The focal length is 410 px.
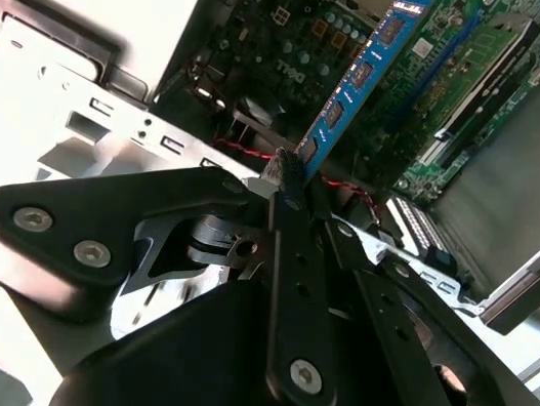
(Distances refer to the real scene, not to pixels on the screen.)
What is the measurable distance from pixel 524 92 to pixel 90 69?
33.4cm

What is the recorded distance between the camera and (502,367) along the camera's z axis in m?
0.10

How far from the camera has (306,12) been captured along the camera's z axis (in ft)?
1.02

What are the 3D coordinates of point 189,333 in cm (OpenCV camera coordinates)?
(-1.4, 2.3, 7.2)

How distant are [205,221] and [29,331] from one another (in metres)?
0.05

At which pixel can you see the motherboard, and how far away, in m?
[297, 37], 0.320 m

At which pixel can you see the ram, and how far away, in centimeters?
(359, 79), 15.0 centimeters

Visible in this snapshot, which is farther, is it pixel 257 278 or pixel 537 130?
pixel 537 130

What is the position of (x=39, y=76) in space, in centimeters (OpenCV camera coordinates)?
(-10.8, -5.9, 18.7)

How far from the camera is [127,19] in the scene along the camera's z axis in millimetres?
187

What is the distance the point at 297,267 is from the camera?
94 mm

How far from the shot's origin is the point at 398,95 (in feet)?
1.13

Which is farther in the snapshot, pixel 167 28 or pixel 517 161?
pixel 517 161

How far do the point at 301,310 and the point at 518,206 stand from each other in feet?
0.92

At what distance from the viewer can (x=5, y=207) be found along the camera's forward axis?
0.08 metres

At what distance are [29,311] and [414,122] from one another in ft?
0.98

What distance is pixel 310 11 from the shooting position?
0.31 meters

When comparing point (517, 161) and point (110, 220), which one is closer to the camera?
point (110, 220)

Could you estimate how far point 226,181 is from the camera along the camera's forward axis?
12.1 centimetres
